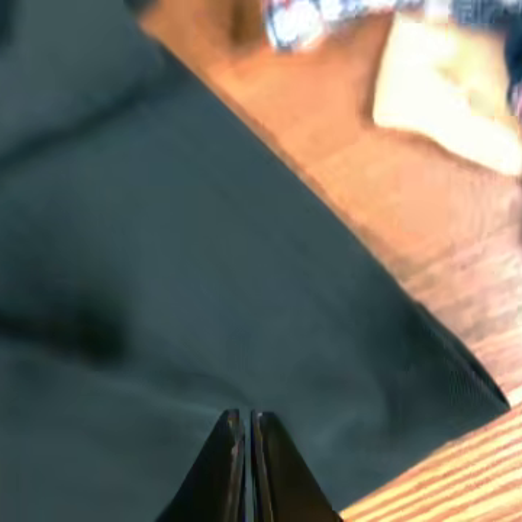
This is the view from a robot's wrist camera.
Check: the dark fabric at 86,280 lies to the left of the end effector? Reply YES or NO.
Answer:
YES.
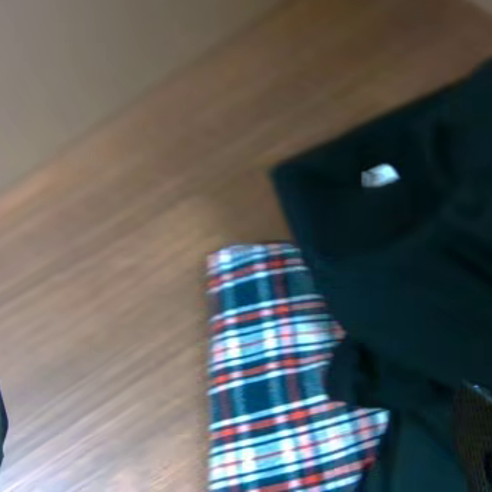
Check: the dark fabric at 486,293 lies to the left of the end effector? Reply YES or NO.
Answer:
NO.
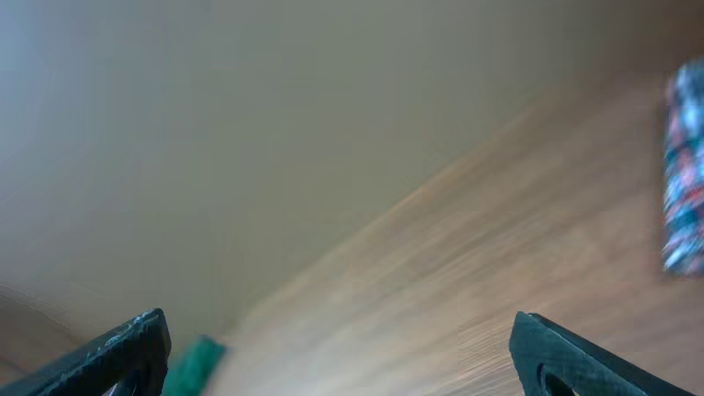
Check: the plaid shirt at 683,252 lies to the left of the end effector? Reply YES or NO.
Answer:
NO.
